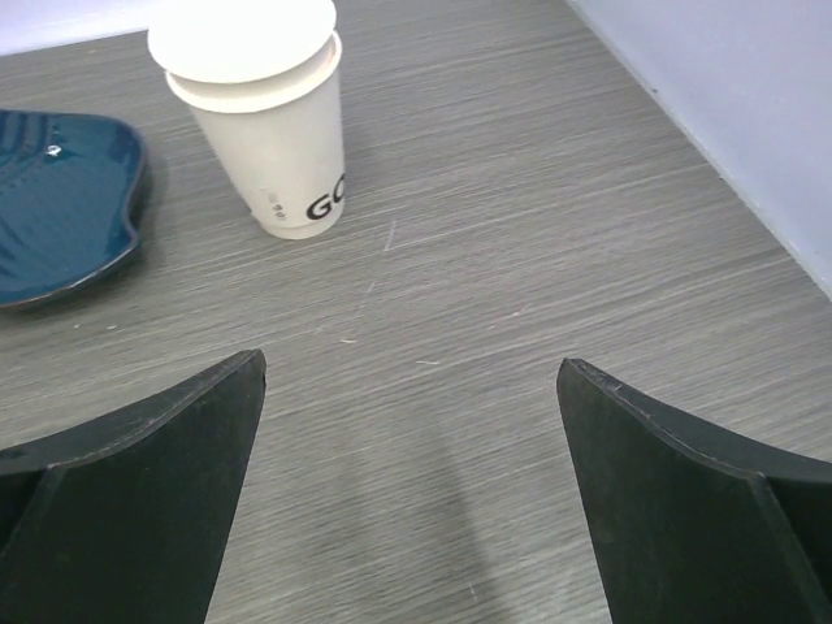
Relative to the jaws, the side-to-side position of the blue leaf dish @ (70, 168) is 24 cm left.
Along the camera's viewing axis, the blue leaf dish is 35 cm out.
